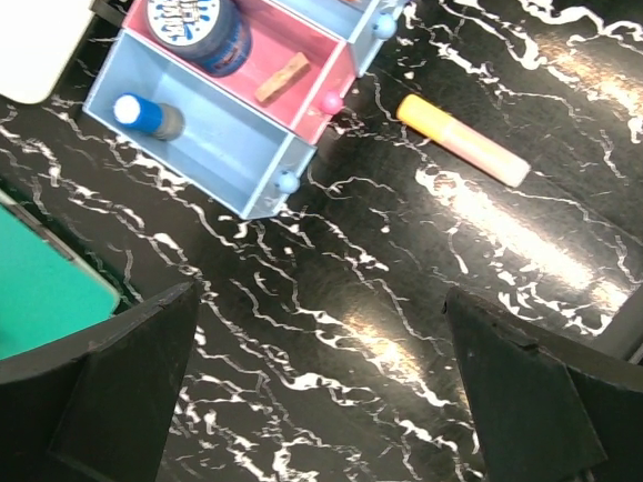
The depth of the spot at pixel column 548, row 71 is 36 cm.
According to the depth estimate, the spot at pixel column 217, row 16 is 33 cm from the camera.
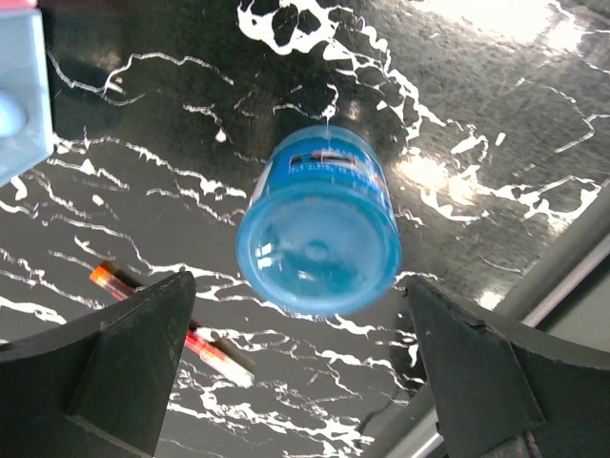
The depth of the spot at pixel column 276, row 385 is 30 cm.
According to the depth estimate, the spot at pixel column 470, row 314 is 10 cm from the camera.
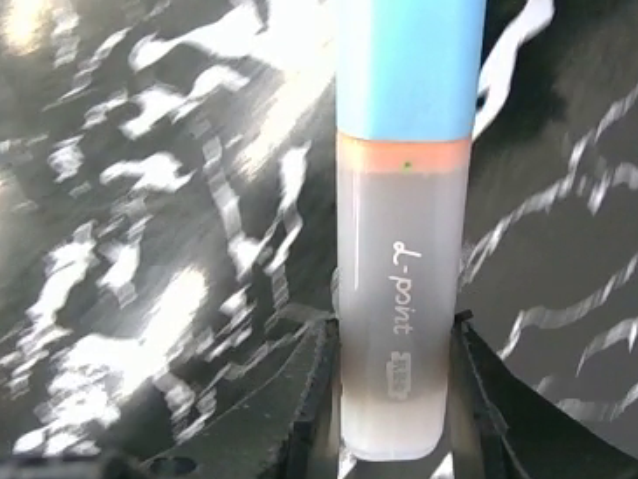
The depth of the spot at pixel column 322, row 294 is 21 cm.
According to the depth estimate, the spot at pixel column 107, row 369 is 25 cm from the camera.
